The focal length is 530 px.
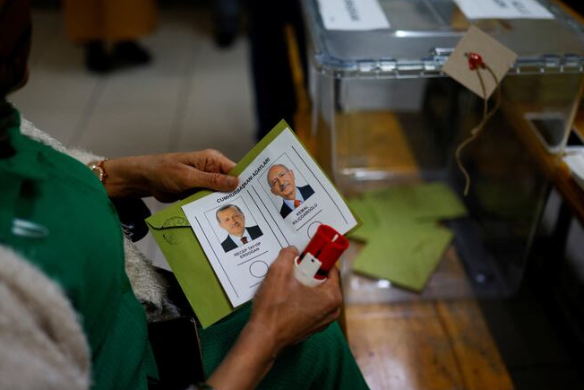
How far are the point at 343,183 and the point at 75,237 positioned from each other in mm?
912

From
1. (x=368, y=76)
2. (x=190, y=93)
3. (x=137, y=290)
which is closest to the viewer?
(x=137, y=290)

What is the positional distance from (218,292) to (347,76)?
459 mm

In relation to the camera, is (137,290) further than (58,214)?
Yes

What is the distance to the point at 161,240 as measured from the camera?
806 millimetres

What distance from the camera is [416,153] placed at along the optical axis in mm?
1635

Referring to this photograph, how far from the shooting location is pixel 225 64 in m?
3.13

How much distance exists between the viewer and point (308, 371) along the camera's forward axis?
0.81 m

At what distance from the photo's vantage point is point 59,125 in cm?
252

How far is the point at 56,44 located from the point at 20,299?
10.7 feet

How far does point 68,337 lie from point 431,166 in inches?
51.3

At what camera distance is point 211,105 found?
2704mm

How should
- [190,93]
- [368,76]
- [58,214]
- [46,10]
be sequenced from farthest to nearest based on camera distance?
[46,10]
[190,93]
[368,76]
[58,214]

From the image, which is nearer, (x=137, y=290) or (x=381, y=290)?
(x=137, y=290)

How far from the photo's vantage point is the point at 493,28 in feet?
3.46

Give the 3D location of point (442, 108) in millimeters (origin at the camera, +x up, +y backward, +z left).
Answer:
(269, -1671, -472)

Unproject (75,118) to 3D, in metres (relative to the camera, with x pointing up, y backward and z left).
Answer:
(0.37, -2.58, 1.04)

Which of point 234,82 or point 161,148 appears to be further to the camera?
point 234,82

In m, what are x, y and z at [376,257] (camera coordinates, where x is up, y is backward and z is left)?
(-0.15, -1.32, -0.21)

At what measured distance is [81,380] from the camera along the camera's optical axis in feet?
1.70

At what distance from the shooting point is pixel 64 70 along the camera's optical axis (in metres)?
3.03

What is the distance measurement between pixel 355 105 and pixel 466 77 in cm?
65

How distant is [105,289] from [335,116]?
0.71 m
